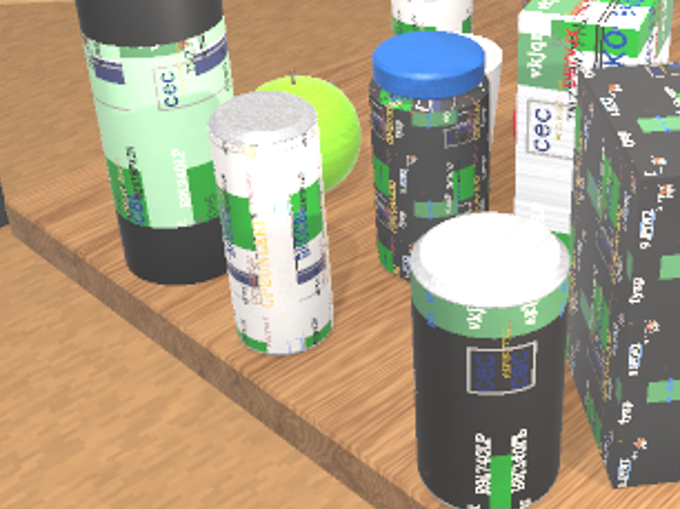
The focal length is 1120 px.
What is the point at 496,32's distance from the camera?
947mm

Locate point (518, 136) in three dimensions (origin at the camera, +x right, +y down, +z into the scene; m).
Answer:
(0.095, -0.063, 0.593)

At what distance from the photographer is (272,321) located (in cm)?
58.8

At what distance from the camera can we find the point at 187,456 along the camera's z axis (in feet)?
5.462

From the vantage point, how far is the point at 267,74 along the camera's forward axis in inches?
107.75

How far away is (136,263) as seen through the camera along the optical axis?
0.669m

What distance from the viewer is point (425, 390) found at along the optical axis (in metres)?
0.479

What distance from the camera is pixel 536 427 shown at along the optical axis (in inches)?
18.72

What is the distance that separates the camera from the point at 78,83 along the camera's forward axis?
9.032 ft

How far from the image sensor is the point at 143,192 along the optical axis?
24.91 inches
